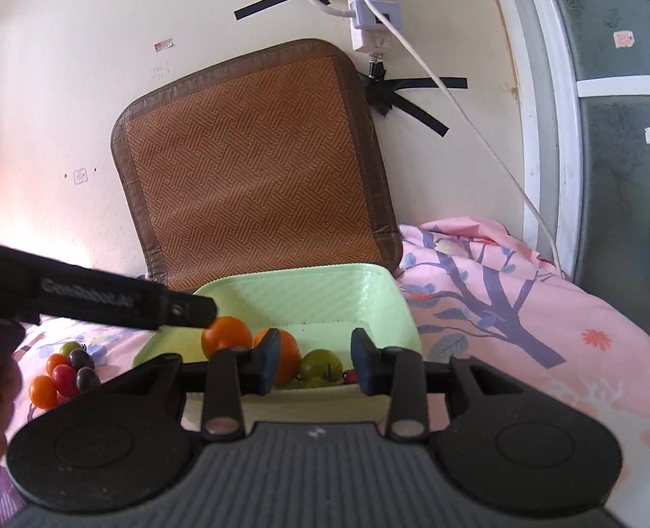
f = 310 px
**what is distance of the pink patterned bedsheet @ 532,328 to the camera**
0.229 meters

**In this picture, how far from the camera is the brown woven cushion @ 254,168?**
0.409 meters

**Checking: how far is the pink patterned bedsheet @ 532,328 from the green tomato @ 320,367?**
0.190 meters

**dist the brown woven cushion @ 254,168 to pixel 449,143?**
0.291 meters

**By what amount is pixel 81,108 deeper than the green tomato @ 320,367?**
0.178 meters

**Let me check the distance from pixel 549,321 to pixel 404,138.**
0.314 meters

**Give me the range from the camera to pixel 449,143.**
0.426 meters

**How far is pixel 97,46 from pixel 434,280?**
0.647 meters

